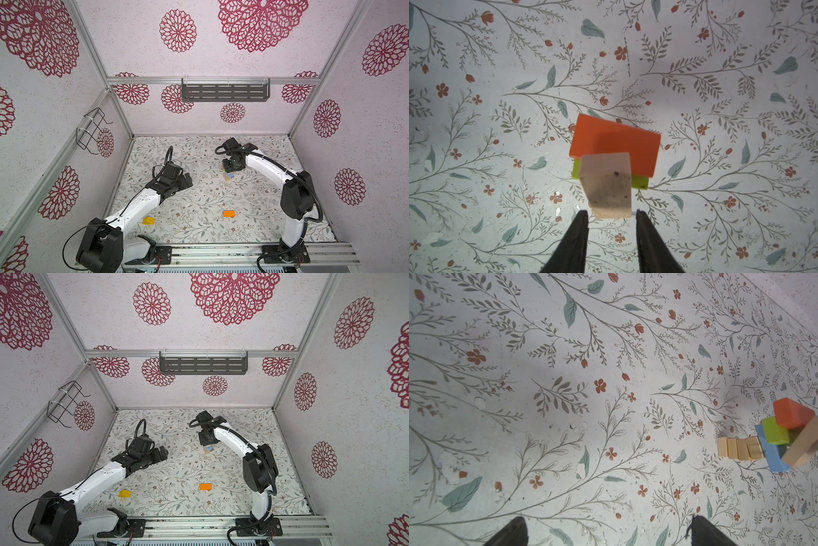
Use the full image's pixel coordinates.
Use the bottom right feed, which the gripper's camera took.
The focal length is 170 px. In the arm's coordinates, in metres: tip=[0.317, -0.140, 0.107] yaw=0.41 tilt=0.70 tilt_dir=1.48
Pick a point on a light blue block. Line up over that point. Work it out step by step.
Light blue block: at (775, 462)
Where the gripper would land: (573, 490)
Gap right in the image ≈ 0.242 m
Gap up in the image ≈ 0.026 m
Image right, in the arm's axes = (cos(yaw), sin(yaw)) = (cos(0.41), sin(0.41)) = (0.917, 0.399)
Image up, in the arm's axes = (-sin(yaw), cos(yaw)) = (-0.399, 0.917)
Move = gap right · image right + gap up · image up = 0.242 · (0.917, 0.399) + 0.026 · (-0.399, 0.917) = (0.212, 0.120) m
New position = tip + move = (0.317, -0.140) + (0.212, 0.120) = (0.529, -0.020) m
Distance to move = √(0.212² + 0.120²) = 0.244 m
Lined up to begin with (within 0.02 m)? 0.244 ≥ 0.02, so no
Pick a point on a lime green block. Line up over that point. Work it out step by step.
Lime green block: at (775, 434)
Where the gripper would land: (573, 490)
Gap right in the image ≈ 0.228 m
Gap up in the image ≈ 0.057 m
Image right, in the arm's axes = (cos(yaw), sin(yaw)) = (cos(0.41), sin(0.41)) = (0.917, 0.399)
Image up, in the arm's axes = (-sin(yaw), cos(yaw)) = (-0.399, 0.917)
Move = gap right · image right + gap up · image up = 0.228 · (0.917, 0.399) + 0.057 · (-0.399, 0.917) = (0.186, 0.143) m
New position = tip + move = (0.317, -0.140) + (0.186, 0.143) = (0.503, 0.003) m
Distance to move = √(0.186² + 0.143²) = 0.235 m
Lined up to begin with (within 0.02 m)? 0.235 ≥ 0.02, so no
